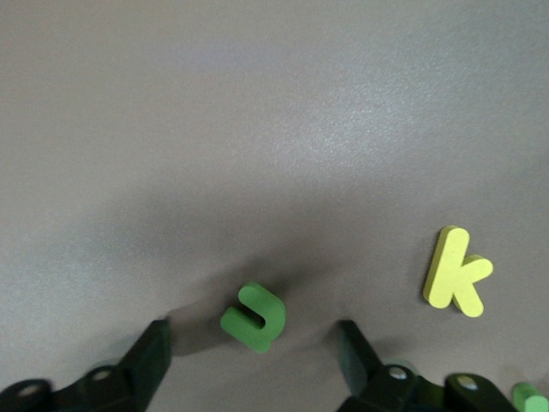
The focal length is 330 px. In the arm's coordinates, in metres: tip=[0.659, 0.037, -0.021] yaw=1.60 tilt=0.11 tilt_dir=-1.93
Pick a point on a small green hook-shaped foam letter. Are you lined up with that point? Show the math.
Small green hook-shaped foam letter: pixel (256, 335)
Spot straight below the gripper: (254, 328)
Gap right in the image: about 0.005 m
Gap up in the image: about 0.007 m, after correcting for the viewing angle (in raw pixels, the point is below the landing spot)
Image right, in the arm's axes = (cos(yaw), sin(yaw)) = (cos(1.60), sin(1.60)) = (-0.029, 1.000)
Image up, in the arm's axes = (-sin(yaw), cos(yaw)) = (-1.000, -0.029)
Move = gap right * image right + gap up * image up = 0.005 * (-0.029, 1.000) + 0.007 * (-1.000, -0.029) = (-0.007, 0.005) m
Target = tip + move = (0.659, 0.037) + (-0.007, 0.005) = (0.652, 0.042) m
Distance to move = sqrt((-0.007)^2 + 0.005^2) = 0.009 m
Lined up (within 0.02 m)? 0.009 < 0.02, so yes
